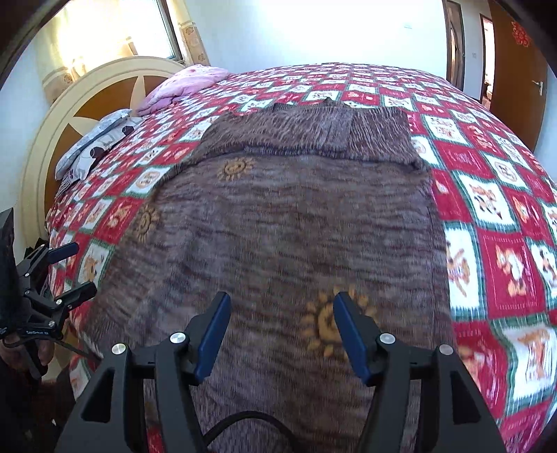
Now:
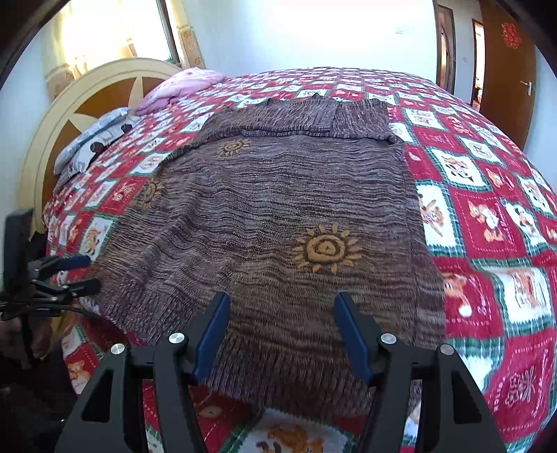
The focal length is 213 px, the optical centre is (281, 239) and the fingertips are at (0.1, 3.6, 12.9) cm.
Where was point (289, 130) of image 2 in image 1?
[298, 149]
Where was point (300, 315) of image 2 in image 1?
[309, 408]
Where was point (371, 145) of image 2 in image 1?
[395, 173]
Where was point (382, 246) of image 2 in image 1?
[403, 319]
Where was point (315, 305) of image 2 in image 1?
[323, 398]
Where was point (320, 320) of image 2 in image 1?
[327, 413]
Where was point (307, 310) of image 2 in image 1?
[315, 402]
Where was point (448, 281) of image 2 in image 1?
[466, 363]
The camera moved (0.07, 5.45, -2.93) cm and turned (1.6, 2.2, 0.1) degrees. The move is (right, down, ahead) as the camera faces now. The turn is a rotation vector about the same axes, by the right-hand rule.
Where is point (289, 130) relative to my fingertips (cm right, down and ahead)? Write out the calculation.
In image 1: (298, 149)
Lens distortion: too large to triangulate
Estimated depth ≈ 29.5 cm
Right of the camera ≈ 1.2 cm
Down from the camera ≈ -16.6 cm
Offset = (right, down, depth) − fingertips = (1.2, -16.6, 29.5) − (0.1, 3.6, 12.9) = (1.1, -20.2, 16.6) cm
Between the fingers? no
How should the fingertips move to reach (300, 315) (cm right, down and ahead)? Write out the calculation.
In image 1: (309, 408)
Lens distortion: too large to triangulate
Estimated depth ≈ 12.3 cm
Right of the camera ≈ 1.2 cm
Down from the camera ≈ 4.6 cm
Offset = (right, down, depth) − fingertips = (1.2, 4.6, 12.3) − (0.1, 3.6, 12.9) = (1.1, 1.0, -0.6) cm
Between the fingers? yes
